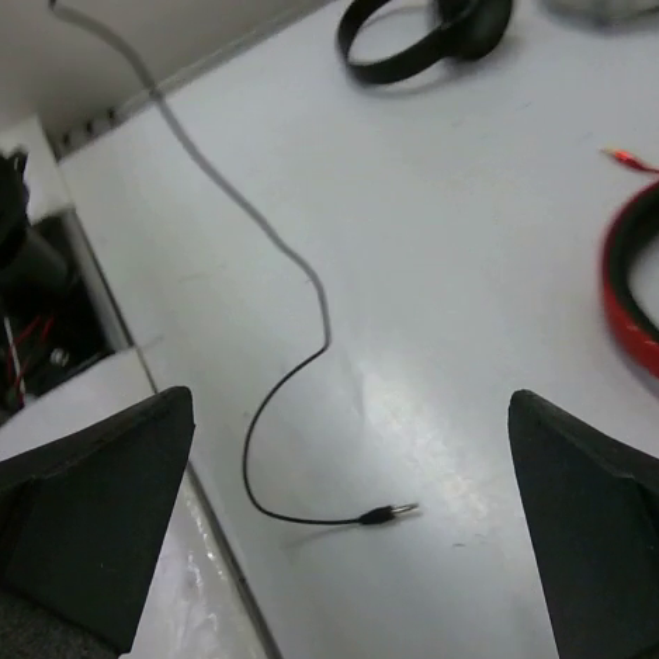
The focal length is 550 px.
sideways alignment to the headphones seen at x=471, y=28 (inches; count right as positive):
3.6
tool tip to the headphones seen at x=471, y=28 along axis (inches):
17.0
